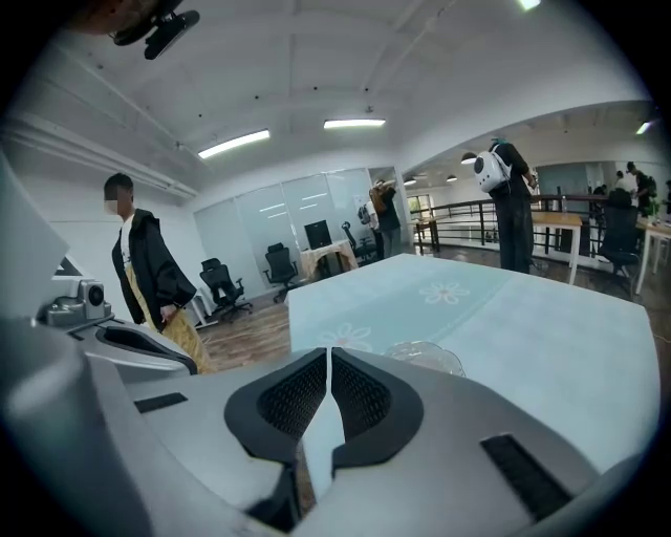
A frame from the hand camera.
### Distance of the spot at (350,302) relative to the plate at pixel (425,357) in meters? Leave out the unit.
0.34

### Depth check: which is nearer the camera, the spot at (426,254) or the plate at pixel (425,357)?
plate at pixel (425,357)

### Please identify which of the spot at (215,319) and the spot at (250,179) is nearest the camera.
spot at (215,319)

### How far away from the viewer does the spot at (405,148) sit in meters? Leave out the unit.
3.27

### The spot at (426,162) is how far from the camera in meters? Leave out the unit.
2.98

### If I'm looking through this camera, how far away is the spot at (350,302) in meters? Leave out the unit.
0.57

